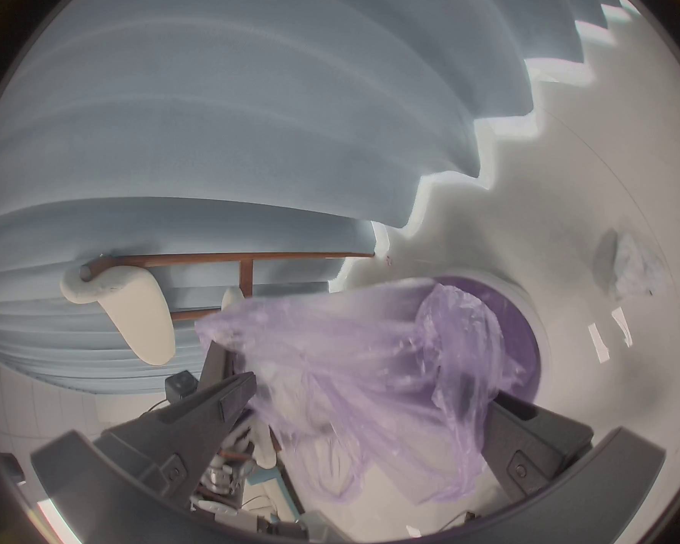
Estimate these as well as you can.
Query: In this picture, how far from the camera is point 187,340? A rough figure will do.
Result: Depth: 68 centimeters.
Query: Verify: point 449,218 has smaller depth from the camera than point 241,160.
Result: nope
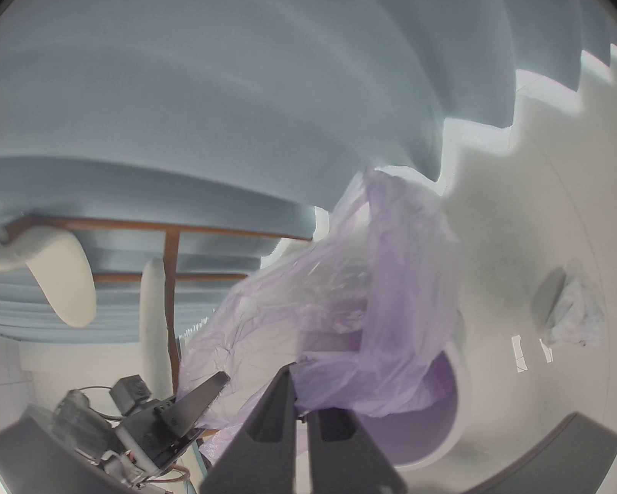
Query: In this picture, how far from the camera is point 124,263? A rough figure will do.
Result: Depth: 43 centimeters.
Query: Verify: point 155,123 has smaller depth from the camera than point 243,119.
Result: yep
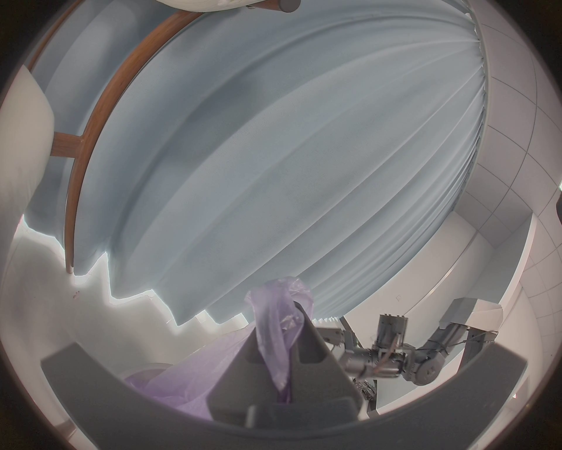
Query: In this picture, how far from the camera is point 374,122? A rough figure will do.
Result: Depth: 27 centimeters.
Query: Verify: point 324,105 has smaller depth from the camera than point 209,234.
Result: yep
